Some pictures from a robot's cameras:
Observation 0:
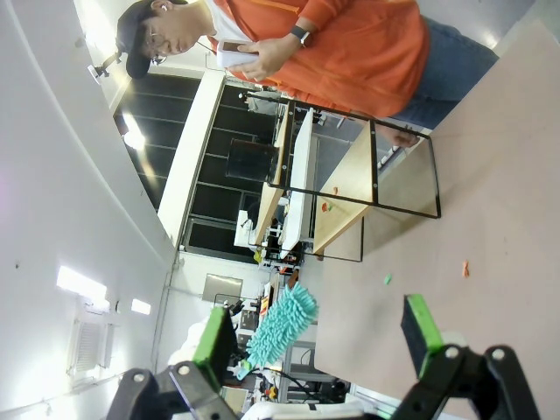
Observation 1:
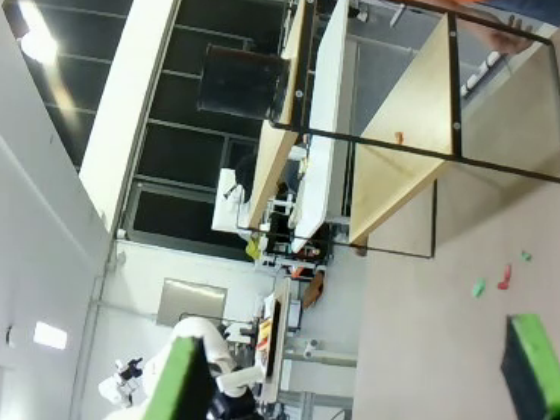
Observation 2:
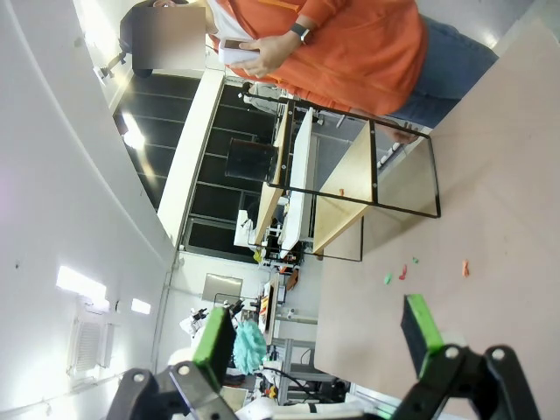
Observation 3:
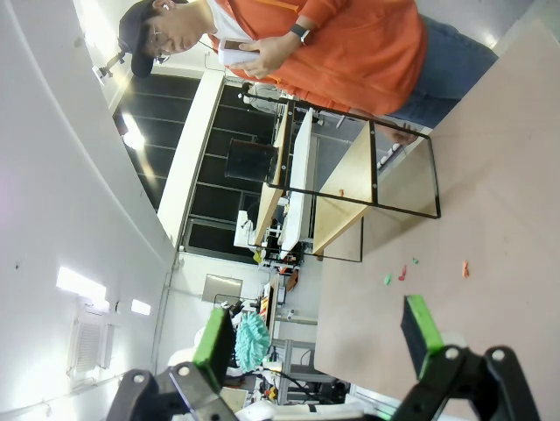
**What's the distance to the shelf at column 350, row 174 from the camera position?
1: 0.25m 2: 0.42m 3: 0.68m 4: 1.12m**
3

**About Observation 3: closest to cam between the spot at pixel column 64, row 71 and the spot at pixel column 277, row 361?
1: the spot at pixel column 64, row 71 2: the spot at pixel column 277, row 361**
1

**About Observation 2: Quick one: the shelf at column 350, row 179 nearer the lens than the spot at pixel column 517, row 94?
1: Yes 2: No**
2

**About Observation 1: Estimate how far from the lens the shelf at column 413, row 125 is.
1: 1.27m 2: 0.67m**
2

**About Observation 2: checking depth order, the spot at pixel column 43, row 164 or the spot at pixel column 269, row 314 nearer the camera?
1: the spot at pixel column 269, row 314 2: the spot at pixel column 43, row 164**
2

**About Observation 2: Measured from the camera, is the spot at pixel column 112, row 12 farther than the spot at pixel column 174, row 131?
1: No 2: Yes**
1

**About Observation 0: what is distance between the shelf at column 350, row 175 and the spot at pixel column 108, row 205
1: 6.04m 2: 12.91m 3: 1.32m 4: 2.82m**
4

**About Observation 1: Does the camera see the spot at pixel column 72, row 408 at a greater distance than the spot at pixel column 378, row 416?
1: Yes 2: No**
1

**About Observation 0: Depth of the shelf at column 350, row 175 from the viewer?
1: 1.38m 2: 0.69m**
2

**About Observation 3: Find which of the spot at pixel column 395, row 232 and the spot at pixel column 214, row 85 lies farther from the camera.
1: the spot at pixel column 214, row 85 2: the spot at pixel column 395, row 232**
1

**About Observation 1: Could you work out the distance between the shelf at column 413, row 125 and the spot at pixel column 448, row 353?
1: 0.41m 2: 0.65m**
1

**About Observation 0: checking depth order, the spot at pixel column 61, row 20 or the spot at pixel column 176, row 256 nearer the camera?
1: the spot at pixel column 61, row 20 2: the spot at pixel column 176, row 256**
1

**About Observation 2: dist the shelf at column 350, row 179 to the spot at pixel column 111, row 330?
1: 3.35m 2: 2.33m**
1

